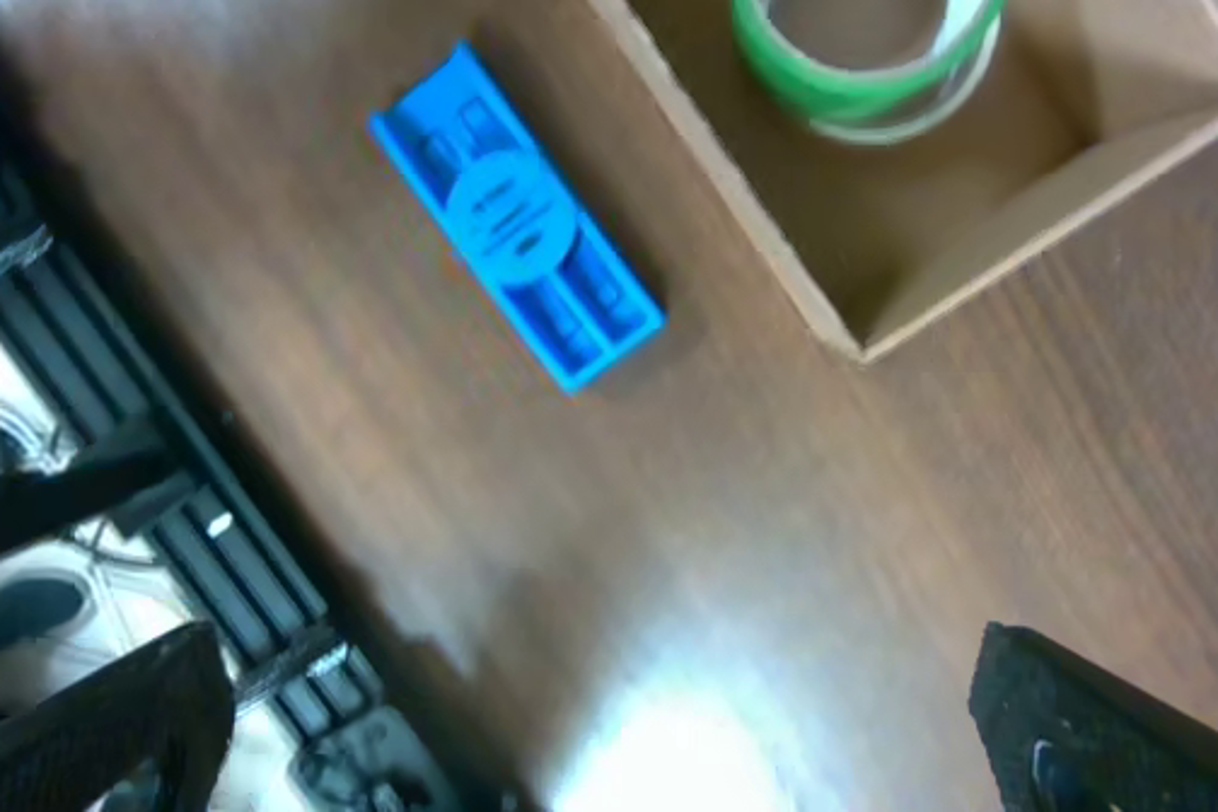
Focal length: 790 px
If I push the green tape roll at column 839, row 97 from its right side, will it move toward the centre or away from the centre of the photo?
toward the centre
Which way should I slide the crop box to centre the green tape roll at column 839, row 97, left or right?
right
